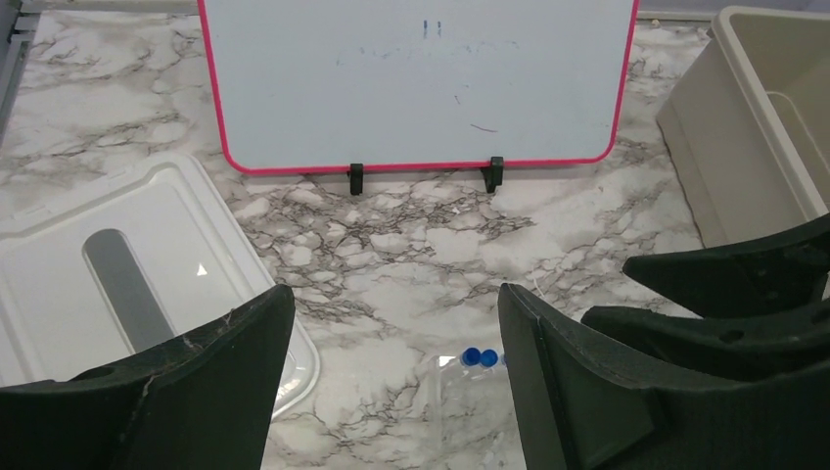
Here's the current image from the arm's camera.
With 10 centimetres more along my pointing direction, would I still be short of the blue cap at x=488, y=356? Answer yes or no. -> No
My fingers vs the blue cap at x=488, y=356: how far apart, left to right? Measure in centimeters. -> Relative to the jaws, the side-to-side position of the blue cap at x=488, y=356 is 6.0 centimetres right.
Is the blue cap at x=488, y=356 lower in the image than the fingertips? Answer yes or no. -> Yes.
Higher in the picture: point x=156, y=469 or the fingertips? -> In the picture, the fingertips appear higher than point x=156, y=469.
